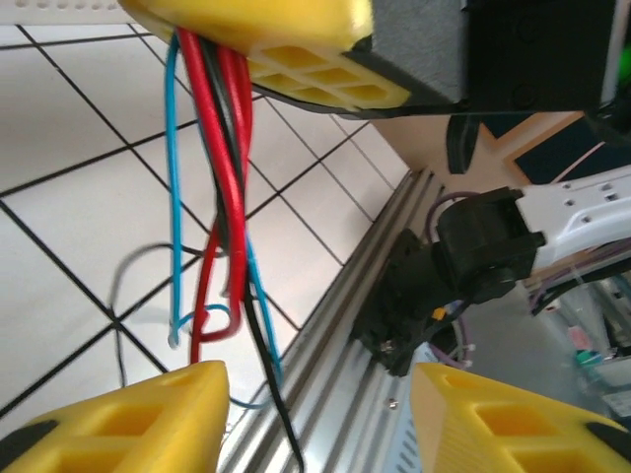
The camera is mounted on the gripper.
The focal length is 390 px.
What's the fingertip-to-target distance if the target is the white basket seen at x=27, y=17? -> I'd put it at 35.0 cm.
